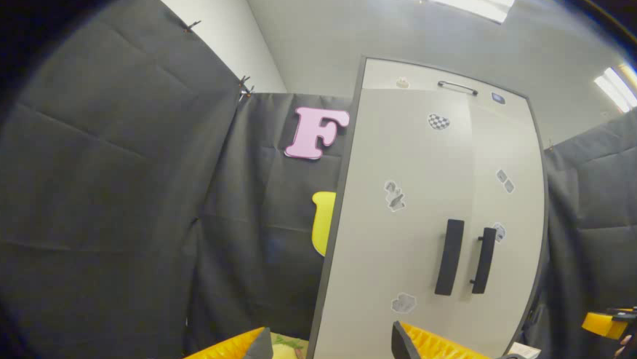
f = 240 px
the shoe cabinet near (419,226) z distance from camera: 41.4 cm
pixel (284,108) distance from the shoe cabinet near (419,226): 110.5 cm
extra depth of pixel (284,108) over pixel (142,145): 59.3 cm
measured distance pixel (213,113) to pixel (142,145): 51.2 cm
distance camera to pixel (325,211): 101.9 cm
